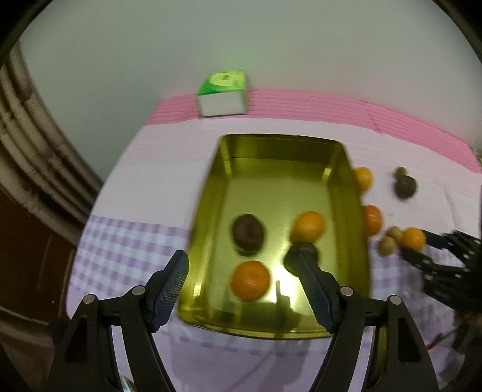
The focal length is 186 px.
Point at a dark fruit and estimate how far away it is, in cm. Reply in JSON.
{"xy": [249, 233], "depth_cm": 18.7}
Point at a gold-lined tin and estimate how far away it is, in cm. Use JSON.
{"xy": [211, 193], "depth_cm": 21.9}
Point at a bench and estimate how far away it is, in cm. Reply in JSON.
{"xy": [145, 187], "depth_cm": 27.5}
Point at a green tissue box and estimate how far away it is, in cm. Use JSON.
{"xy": [223, 93], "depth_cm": 31.4}
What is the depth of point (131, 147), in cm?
34.5
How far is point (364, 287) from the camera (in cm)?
13.6
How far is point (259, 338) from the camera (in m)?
0.117
